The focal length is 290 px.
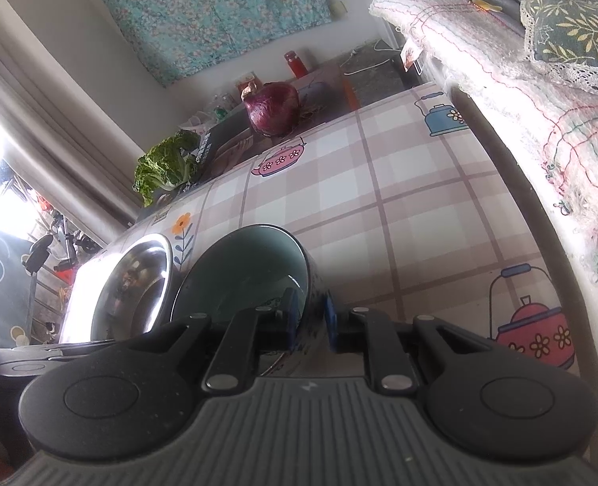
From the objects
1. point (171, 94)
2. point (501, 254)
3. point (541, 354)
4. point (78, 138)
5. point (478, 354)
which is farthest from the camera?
point (171, 94)

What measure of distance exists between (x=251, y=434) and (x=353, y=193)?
22.7 cm

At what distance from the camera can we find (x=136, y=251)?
0.325 metres

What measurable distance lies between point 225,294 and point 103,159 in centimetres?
175.7

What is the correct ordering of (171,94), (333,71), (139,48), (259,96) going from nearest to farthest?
1. (259,96)
2. (333,71)
3. (139,48)
4. (171,94)

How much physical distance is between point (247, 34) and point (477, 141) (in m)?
1.772

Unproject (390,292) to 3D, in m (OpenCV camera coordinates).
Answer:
(0.060, 0.033, 0.186)

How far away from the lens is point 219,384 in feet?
0.185

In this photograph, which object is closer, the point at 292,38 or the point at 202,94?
the point at 292,38

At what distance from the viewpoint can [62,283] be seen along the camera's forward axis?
5.657 feet

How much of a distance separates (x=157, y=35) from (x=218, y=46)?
430 millimetres

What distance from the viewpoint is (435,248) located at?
0.608 ft

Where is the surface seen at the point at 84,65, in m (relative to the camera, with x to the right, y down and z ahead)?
(-1.231, -0.968, 1.103)

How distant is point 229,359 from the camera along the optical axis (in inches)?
2.62

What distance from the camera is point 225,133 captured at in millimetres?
617

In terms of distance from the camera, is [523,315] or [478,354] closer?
[478,354]

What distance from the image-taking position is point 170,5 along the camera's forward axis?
1232 mm

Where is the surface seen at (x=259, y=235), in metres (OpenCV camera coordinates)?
(-0.024, -0.005, 0.179)

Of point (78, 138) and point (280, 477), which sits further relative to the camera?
point (78, 138)

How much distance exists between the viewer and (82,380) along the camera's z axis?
0.156 feet

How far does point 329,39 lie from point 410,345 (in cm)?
191.4

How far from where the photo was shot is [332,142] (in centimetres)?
30.6

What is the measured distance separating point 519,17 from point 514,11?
0.077ft
